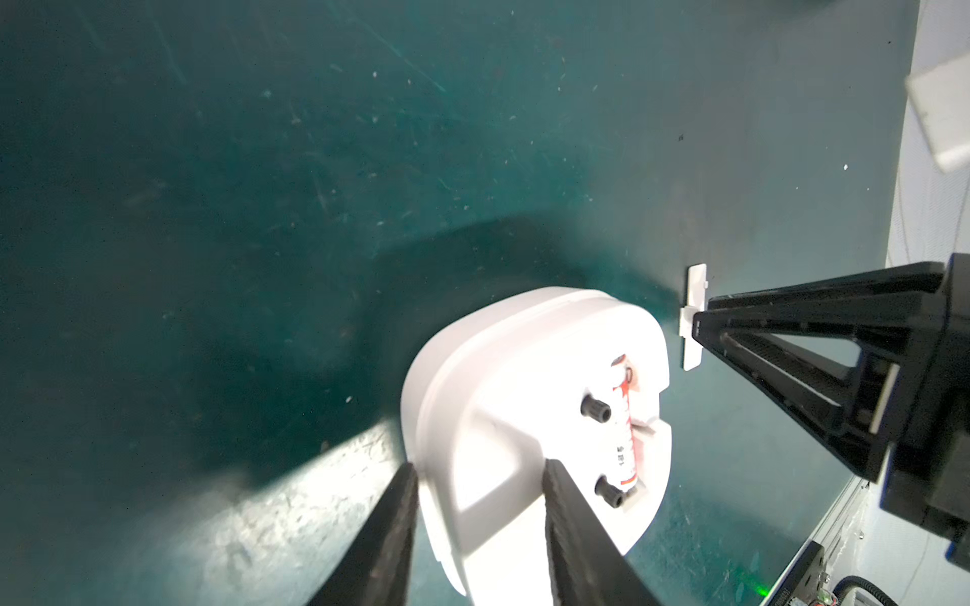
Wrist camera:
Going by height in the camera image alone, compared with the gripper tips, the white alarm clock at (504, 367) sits higher.
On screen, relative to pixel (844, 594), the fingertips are higher.
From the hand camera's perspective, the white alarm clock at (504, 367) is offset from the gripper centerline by 3.4 centimetres up.
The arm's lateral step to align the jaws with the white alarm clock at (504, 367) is 0.6 centimetres to the right.
